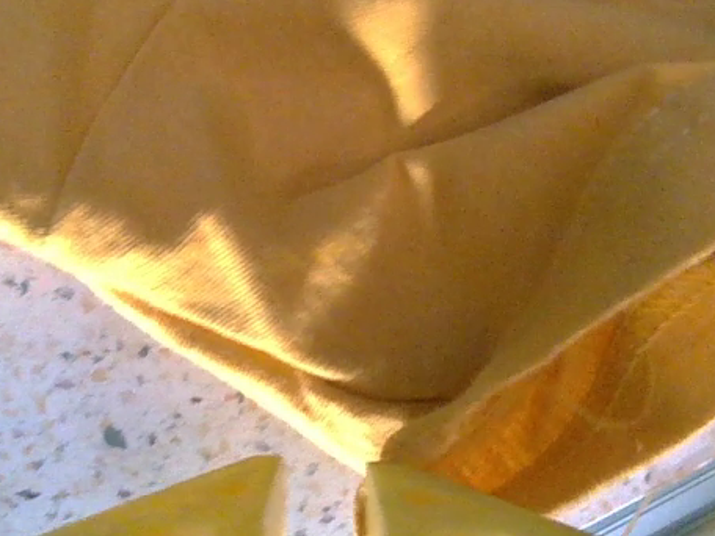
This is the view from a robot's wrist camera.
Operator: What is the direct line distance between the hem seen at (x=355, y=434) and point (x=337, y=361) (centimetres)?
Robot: That's roughly 1.4 centimetres.
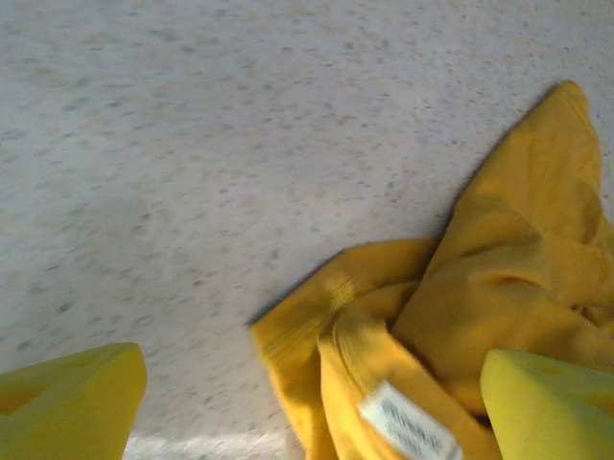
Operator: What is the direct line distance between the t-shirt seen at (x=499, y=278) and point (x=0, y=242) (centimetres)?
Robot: That's roughly 22.3 centimetres.
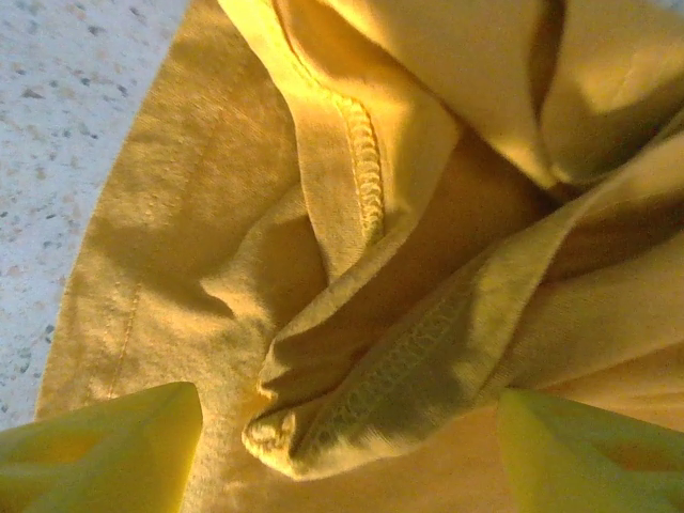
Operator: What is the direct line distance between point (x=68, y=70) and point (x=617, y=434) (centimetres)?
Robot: That's roughly 15.5 centimetres.
